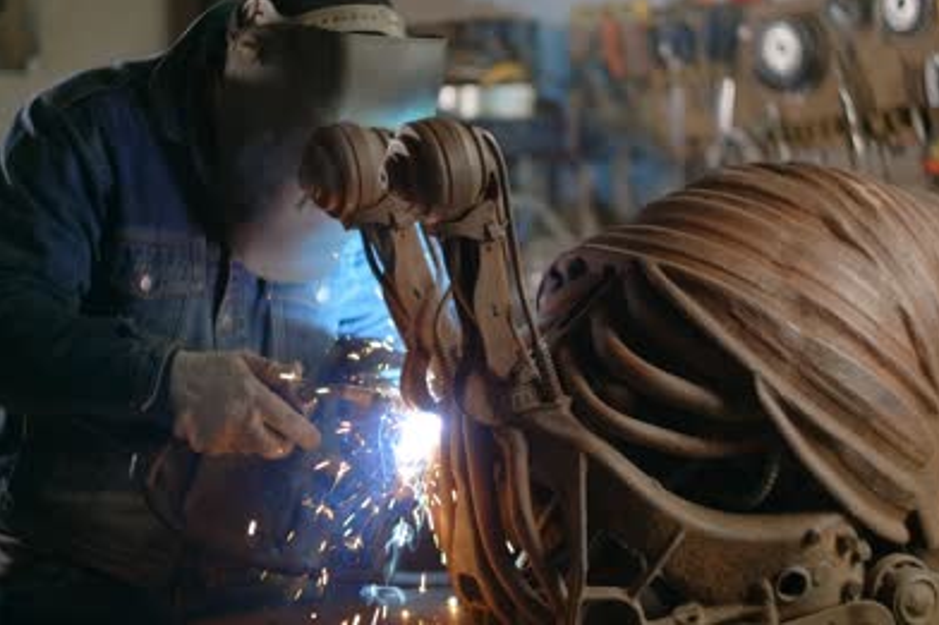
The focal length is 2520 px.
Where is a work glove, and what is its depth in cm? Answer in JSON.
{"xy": [238, 405], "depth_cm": 281.8}
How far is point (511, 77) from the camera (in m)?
3.959
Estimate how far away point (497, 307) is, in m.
2.666
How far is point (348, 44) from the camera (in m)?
2.957
